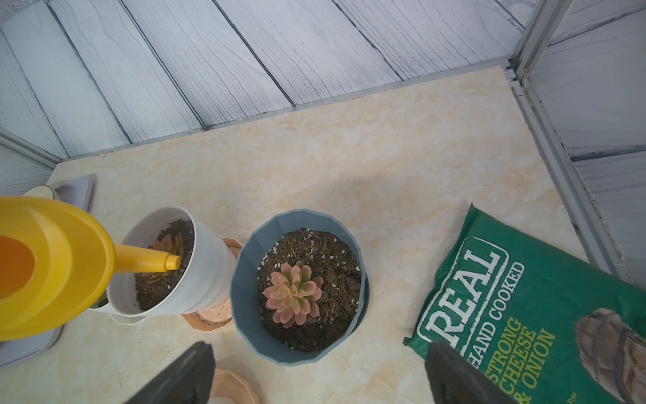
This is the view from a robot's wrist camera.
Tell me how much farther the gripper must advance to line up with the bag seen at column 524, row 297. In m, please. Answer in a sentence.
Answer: Moving straight along its axis, the tool tip reaches the level of the bag seen at column 524, row 297 after 0.122 m.
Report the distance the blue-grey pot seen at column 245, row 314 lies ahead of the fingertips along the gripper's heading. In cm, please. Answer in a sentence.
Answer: Ignoring sideways offset, the blue-grey pot seen at column 245, row 314 is ahead of the fingertips along the gripper's axis by 10.1 cm.
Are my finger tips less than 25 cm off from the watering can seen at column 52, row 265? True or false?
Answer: true
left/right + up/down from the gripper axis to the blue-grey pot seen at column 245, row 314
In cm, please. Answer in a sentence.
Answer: The in-plane displacement from the gripper axis to the blue-grey pot seen at column 245, row 314 amounts to 7.8 cm to the left and 9.9 cm down.
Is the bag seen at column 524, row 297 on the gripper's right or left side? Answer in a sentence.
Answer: Measured against the claw, the bag seen at column 524, row 297 lies right.
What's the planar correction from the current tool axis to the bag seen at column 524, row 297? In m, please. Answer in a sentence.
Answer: To center the bag seen at column 524, row 297 on the tool axis, the gripper moves 0.222 m to the right and 0.096 m down.
